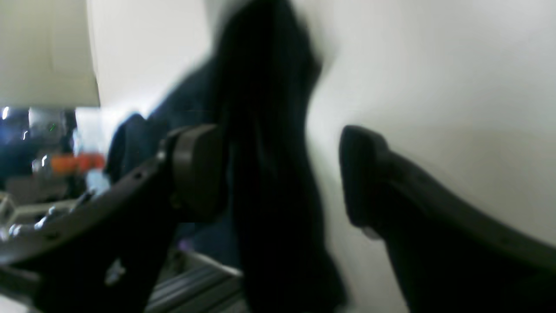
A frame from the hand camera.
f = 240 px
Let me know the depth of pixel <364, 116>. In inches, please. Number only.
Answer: 5
